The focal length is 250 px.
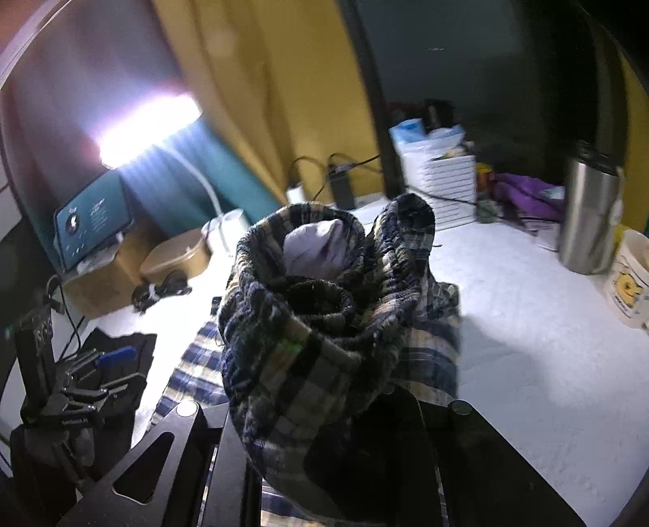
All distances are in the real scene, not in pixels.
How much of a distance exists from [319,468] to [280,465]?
0.01 metres

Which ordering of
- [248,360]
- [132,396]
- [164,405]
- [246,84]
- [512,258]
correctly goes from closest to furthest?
[248,360] → [132,396] → [164,405] → [512,258] → [246,84]

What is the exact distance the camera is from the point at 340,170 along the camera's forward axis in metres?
0.40

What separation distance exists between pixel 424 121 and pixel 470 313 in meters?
0.27

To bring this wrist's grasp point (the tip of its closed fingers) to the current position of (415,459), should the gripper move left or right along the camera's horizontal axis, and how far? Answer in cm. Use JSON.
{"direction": "right", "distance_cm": 2.4}

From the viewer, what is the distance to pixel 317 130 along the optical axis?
1.190ft

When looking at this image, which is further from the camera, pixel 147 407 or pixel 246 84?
pixel 246 84

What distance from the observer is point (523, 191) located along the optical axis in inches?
10.76

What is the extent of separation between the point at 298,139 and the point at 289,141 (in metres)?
0.02

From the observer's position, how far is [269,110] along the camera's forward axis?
1.139ft

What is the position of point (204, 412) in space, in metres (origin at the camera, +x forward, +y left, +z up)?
(0.073, 0.043, -0.048)

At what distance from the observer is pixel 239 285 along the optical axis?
7.0 centimetres

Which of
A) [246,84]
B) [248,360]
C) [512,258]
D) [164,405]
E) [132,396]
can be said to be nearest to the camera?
[248,360]

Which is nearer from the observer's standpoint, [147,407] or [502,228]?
[147,407]

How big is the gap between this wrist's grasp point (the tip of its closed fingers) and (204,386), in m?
0.20

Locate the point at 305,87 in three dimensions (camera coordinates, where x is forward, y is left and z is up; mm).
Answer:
(303, 26, 293)

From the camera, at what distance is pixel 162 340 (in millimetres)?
336

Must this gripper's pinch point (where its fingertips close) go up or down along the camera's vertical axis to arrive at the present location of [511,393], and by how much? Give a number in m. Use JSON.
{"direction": "down", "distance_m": 0.066}

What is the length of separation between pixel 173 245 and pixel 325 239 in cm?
49.6

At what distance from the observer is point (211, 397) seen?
235 millimetres

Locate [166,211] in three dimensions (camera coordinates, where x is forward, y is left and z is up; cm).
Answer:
(46.3, 34.6, 14.8)

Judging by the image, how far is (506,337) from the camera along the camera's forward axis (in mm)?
198

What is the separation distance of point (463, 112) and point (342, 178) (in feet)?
0.86

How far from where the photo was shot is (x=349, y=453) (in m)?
0.06

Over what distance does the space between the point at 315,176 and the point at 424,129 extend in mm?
214

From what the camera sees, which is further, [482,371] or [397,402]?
[482,371]

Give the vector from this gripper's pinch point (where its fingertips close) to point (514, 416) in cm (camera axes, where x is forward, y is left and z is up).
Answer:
(1.2, -16.2, -8.2)
